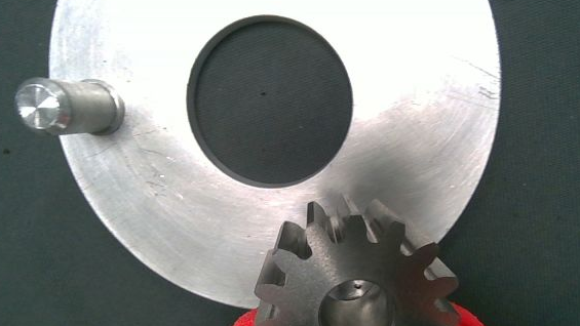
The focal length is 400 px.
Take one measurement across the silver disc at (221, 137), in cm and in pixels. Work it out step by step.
Real size ≈ 13.4 cm
Edge pixels: (61, 137), (492, 137)
Size in pixels = 492 - 61 = 431 px
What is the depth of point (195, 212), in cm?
12.9
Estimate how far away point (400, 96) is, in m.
0.118
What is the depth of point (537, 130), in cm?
12.4
